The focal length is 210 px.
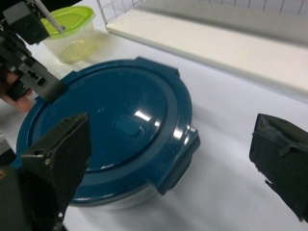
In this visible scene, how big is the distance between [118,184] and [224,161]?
11.4 cm

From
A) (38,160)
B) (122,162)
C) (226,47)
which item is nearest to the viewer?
(38,160)

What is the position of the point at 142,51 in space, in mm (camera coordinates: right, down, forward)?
(-20, -108, 351)

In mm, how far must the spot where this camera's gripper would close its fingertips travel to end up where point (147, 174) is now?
37

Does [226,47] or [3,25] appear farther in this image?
[226,47]

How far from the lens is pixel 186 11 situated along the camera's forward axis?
0.387 meters

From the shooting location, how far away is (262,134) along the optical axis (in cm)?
8.5

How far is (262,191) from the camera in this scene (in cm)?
17.7

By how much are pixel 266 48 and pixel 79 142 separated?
0.283 meters

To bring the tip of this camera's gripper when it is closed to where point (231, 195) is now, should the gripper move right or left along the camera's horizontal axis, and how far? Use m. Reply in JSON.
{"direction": "right", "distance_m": 0.059}

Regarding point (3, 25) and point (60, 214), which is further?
point (3, 25)

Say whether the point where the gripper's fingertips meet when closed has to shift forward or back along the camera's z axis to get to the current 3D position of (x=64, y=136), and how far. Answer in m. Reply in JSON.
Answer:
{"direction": "back", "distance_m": 0.038}

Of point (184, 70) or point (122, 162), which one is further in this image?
point (184, 70)

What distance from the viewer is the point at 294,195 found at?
0.230ft

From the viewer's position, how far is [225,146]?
0.210 m

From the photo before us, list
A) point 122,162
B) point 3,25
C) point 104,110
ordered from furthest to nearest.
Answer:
point 3,25
point 104,110
point 122,162

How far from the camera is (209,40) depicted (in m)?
0.313

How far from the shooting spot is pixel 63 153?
0.233 feet

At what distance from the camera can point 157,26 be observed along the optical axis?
1.212 feet

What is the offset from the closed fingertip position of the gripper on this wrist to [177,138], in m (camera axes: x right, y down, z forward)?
(0.010, 0.010, 0.031)

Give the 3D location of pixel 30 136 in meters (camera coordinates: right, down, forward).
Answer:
(-0.103, 0.017, 0.171)

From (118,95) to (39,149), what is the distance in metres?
0.122

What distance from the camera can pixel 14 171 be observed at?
6.1cm

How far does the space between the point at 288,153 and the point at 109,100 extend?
0.464ft

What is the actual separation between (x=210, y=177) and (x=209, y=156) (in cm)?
2.2

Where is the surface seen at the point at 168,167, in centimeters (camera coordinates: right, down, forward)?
(0.9, 3.2, 13.2)

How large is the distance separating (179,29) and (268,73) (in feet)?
0.546
